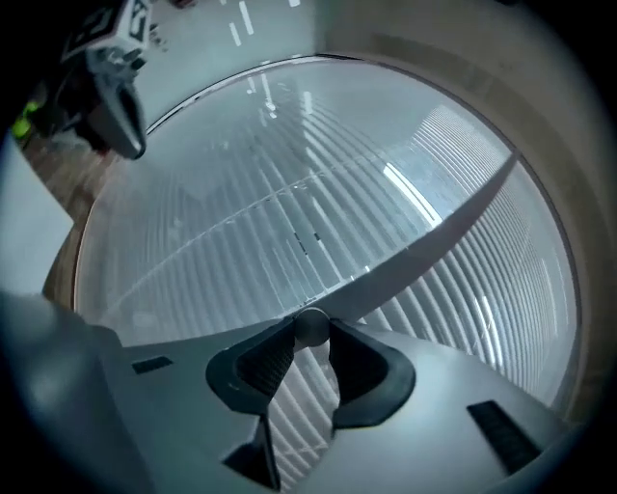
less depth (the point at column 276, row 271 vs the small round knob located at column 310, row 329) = small round knob located at column 310, row 329
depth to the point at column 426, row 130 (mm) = 229
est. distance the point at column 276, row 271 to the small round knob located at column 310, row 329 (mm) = 70
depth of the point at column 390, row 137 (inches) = 8.6
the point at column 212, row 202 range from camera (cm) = 19.6
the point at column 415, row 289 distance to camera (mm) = 117
